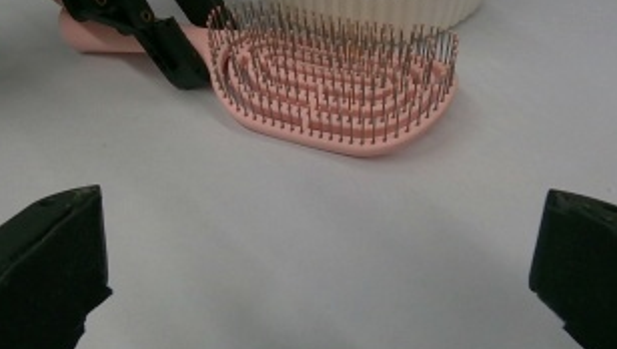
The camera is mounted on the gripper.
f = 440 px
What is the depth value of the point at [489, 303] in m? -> 0.155
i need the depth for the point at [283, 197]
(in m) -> 0.187
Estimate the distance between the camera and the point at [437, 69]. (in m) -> 0.202
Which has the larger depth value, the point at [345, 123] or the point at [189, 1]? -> point at [189, 1]
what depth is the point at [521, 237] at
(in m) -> 0.170
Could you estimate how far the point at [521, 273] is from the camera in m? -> 0.161
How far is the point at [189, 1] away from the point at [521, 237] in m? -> 0.196
